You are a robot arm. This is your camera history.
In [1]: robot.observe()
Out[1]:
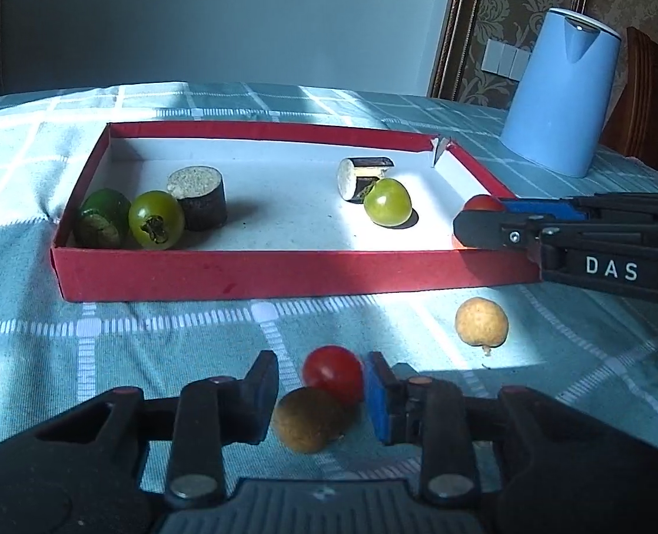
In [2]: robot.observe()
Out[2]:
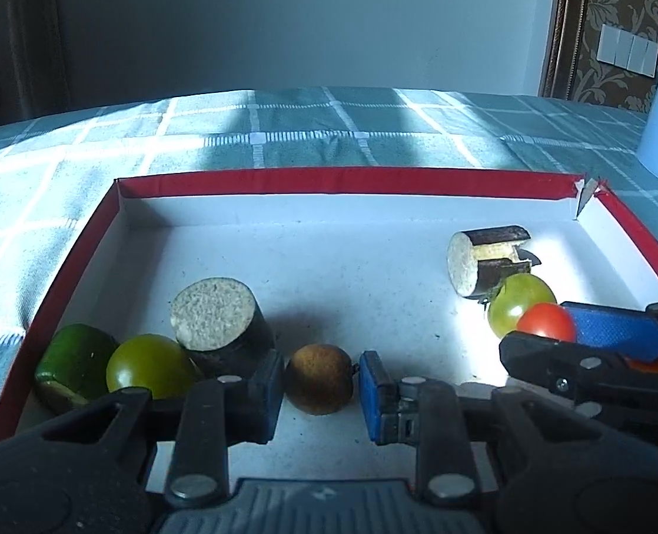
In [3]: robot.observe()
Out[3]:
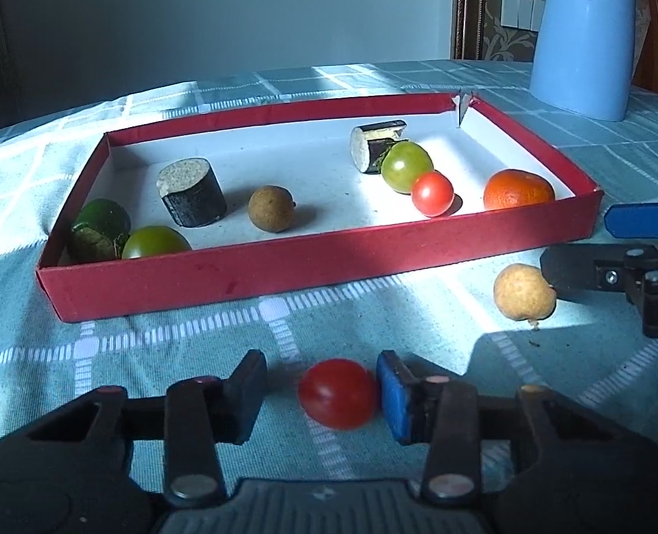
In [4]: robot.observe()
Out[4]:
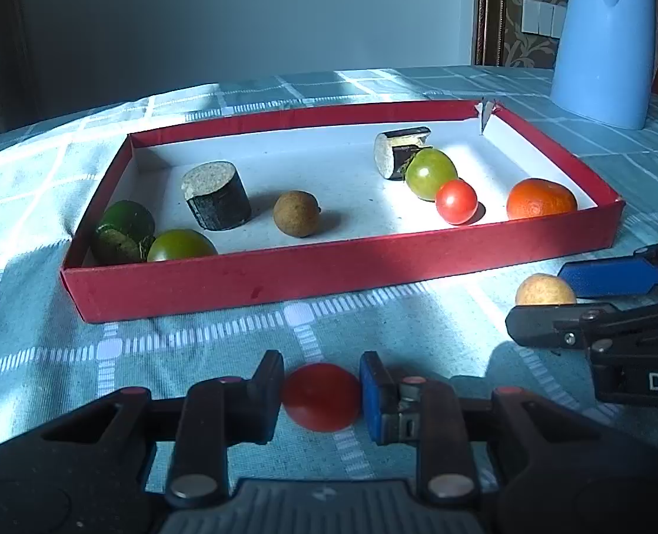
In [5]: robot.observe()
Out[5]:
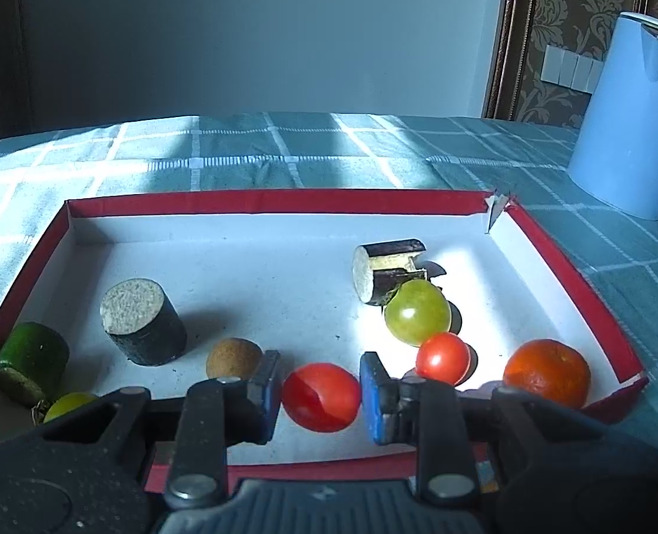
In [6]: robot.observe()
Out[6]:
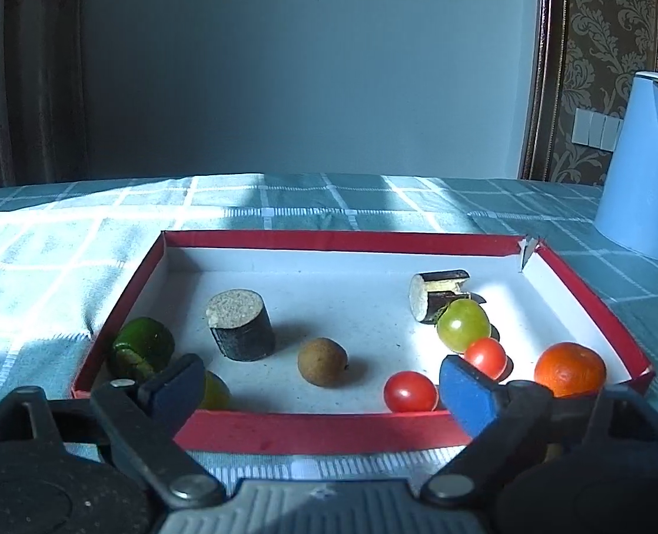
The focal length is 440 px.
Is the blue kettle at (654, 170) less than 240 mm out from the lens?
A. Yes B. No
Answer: B
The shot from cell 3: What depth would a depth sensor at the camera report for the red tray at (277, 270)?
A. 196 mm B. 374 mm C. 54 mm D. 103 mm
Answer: A
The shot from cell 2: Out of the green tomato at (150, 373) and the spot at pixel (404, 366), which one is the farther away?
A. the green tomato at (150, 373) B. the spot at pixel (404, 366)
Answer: B
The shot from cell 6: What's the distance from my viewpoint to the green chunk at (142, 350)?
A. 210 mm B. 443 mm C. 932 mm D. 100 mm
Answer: A
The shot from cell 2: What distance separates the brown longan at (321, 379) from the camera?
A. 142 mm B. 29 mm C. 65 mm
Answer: A
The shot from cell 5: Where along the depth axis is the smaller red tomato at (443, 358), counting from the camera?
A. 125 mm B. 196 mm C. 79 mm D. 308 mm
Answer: B
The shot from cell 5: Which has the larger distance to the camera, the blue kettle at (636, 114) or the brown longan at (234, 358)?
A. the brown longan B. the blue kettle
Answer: B
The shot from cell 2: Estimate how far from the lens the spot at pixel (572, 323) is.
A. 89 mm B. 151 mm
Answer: B
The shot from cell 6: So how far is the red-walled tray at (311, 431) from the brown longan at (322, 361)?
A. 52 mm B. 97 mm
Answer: A
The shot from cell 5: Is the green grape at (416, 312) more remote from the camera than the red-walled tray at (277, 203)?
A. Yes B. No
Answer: B
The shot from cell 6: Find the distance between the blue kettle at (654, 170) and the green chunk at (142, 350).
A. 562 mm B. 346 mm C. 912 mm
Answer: A
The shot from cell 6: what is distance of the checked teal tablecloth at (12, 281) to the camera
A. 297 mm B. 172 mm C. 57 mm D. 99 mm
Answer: A
